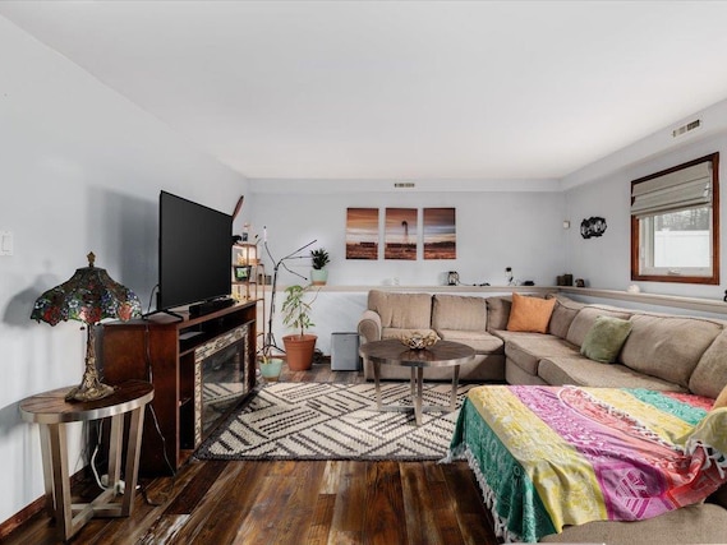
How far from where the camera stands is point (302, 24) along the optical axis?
189 cm

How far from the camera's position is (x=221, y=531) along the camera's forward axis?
6.11ft

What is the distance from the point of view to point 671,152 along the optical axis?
132 inches

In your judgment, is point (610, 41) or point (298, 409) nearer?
point (610, 41)

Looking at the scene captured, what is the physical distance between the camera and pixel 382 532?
182 cm

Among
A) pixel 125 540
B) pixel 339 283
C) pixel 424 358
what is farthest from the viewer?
pixel 339 283

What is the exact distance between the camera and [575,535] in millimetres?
1414

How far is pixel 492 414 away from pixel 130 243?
2565 millimetres

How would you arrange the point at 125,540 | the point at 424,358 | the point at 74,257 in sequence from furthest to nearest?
the point at 424,358 → the point at 74,257 → the point at 125,540

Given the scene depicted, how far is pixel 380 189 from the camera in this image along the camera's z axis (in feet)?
17.2

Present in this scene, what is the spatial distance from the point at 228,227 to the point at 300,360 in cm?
183

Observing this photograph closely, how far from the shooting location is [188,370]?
263 cm

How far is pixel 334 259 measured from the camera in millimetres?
5372

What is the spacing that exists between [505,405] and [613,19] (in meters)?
1.91

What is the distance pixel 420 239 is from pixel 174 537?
13.7 ft

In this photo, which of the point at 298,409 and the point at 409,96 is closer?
the point at 409,96

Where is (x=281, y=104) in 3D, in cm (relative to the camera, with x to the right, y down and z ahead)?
(-57, -118, 284)

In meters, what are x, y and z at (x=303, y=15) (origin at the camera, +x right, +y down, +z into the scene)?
(-0.27, -1.15, 1.82)

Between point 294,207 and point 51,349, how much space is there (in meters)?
3.56

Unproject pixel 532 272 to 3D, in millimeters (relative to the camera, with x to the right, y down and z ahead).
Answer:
(2253, 0, 5272)

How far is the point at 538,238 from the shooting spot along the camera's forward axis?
5.28 meters

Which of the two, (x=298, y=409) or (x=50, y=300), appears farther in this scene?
(x=298, y=409)

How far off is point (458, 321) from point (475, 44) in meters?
3.29
